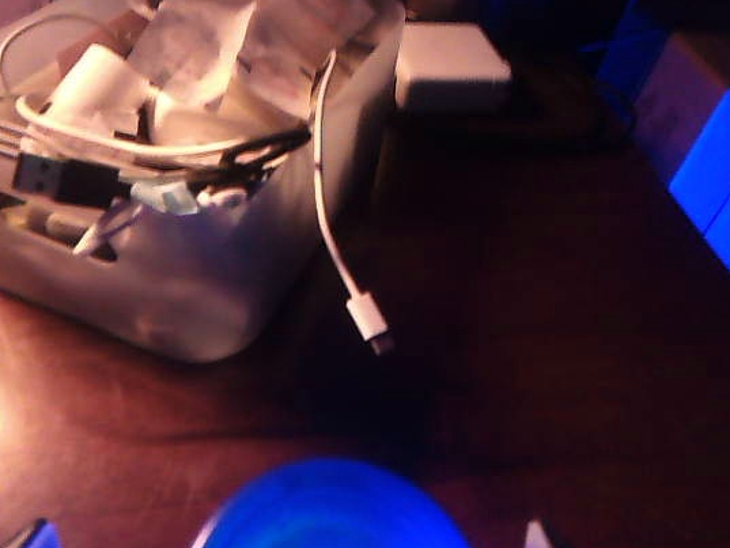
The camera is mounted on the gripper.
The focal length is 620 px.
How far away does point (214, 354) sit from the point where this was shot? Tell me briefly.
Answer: Looking through the camera, point (214, 354) is about 10.3 inches away.
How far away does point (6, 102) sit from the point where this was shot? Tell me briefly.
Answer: Looking through the camera, point (6, 102) is about 10.5 inches away.
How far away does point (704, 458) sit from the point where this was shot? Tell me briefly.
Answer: Looking through the camera, point (704, 458) is about 10.4 inches away.
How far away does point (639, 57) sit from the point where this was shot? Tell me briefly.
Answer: Looking through the camera, point (639, 57) is about 21.3 inches away.
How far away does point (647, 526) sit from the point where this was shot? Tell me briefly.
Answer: Looking through the camera, point (647, 526) is about 9.5 inches away.
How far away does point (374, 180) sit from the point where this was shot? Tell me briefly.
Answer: Looking through the camera, point (374, 180) is about 14.6 inches away.
